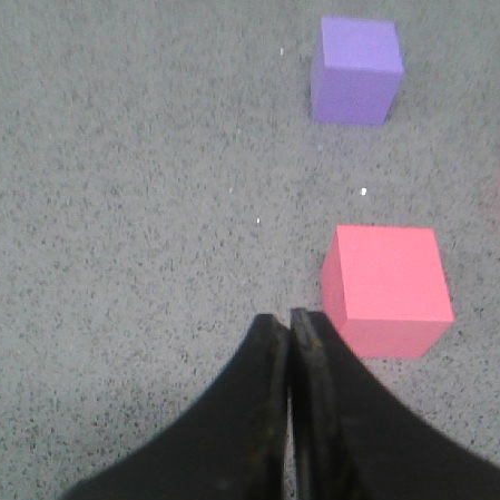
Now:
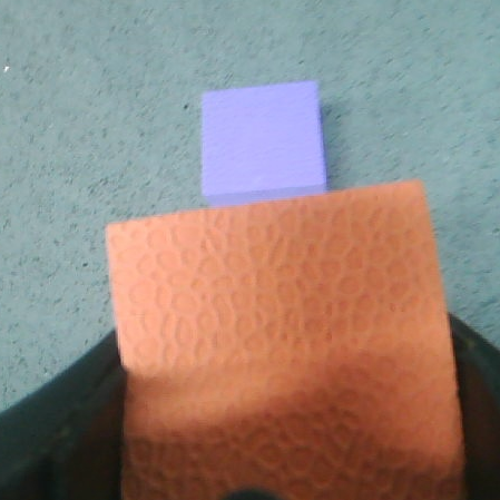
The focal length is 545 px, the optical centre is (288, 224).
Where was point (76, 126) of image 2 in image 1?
[195, 43]
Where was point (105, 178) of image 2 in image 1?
[219, 76]
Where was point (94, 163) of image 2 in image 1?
[210, 66]
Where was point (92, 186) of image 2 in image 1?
[210, 79]
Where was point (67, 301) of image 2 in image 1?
[194, 141]
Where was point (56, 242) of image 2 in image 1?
[183, 107]
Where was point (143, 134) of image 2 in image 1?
[246, 55]
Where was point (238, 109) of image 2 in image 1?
[343, 25]
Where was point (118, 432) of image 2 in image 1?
on the gripper
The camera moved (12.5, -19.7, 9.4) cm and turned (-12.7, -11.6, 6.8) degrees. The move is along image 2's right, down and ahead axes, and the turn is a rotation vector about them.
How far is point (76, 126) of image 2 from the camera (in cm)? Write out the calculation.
In image 1: (195, 43)
Lens distortion: small
Without the rotation = (195, 43) rotated by (12.7, 11.6, -6.8) degrees = (273, -92)
Parallax in y = -92 - 126 = -218 px
Pixels from centre = -92 - 224 = -316 px
Depth = (focal length · move down - pixels from centre · move ahead) / parallax = (545 · (-19.7) - (-316) · 9.4) / (-218) = (-10736.5 - (-2970.4)) / (-218) = -7766.1 / (-218) = 35.6 cm
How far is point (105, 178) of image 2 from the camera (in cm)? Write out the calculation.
In image 1: (219, 76)
Lens distortion: small
Without the rotation = (219, 76) rotated by (12.7, 11.6, -6.8) degrees = (303, -59)
Parallax in y = -59 - 178 = -237 px
Pixels from centre = -59 - 224 = -283 px
Depth = (focal length · move down - pixels from centre · move ahead) / parallax = (545 · (-19.7) - (-283) · 9.4) / (-237) = (-10736.5 - (-2660.2)) / (-237) = -8076.3 / (-237) = 34.1 cm
